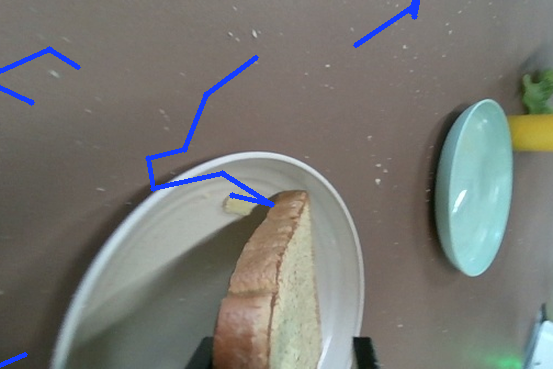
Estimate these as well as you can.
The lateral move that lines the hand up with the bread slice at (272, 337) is 0.3 cm to the left.
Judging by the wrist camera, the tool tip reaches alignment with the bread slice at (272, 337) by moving up.
